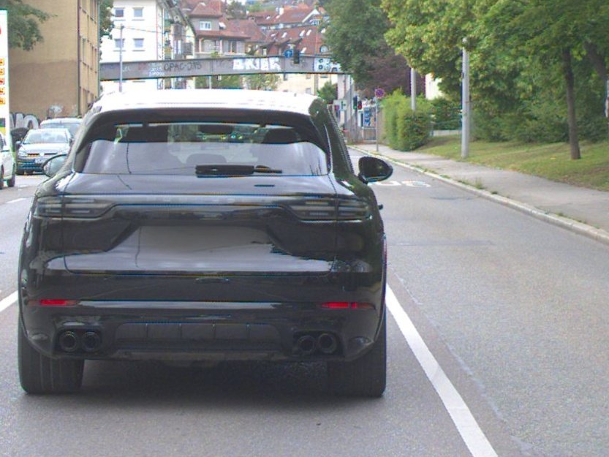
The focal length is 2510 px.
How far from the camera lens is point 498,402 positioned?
1358cm

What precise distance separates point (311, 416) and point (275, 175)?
1269 mm

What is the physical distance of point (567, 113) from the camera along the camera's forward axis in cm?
7740

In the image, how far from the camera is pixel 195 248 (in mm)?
12371

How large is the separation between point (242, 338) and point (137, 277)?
0.61 m

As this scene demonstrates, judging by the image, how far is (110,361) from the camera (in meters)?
12.7

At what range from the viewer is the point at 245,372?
12633mm

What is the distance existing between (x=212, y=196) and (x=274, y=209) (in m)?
0.32

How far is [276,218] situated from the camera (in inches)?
489

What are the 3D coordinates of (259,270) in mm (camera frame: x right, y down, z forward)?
(-223, 205, 12293)

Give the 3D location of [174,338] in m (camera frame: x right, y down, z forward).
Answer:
(-0.65, 0.54, 12.43)

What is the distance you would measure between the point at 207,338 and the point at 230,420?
50 centimetres

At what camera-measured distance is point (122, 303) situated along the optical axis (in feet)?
40.6

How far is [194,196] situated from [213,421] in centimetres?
116

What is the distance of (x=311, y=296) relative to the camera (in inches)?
489

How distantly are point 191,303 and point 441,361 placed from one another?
3826 millimetres

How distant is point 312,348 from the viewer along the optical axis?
42.4 feet

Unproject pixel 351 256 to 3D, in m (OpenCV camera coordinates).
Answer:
(0.23, 0.14, 12.42)
